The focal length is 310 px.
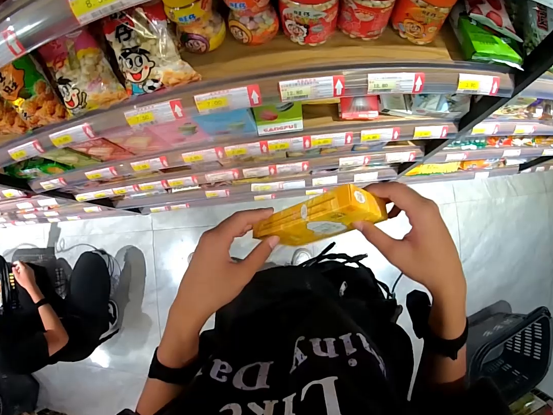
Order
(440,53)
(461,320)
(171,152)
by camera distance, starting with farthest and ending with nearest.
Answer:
(171,152)
(440,53)
(461,320)

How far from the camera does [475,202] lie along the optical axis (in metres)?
1.443

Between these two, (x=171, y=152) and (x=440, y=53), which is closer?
(x=440, y=53)

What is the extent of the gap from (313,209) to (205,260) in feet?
0.436

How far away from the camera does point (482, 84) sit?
0.416 metres

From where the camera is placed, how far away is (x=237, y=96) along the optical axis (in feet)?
1.403

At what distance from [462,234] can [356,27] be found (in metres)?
1.385

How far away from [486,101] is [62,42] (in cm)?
82.8

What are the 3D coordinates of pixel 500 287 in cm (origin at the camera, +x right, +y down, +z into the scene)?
(123.5, 40.9, 132.8)

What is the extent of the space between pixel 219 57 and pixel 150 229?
129.5 centimetres

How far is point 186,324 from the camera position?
32.7cm

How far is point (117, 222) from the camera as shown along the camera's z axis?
62.37 inches

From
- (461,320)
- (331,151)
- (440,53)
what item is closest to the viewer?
(461,320)

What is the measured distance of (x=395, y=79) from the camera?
16.39 inches

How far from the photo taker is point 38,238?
5.053 feet

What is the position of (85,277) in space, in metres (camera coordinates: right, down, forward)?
(-0.803, 0.301, 1.129)

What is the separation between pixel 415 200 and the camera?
315 mm

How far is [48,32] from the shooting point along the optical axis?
194 mm

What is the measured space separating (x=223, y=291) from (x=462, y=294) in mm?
283

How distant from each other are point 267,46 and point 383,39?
17.8cm

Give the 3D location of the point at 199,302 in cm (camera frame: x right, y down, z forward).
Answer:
(-8.3, 10.6, 32.8)

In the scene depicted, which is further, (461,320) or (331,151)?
(331,151)
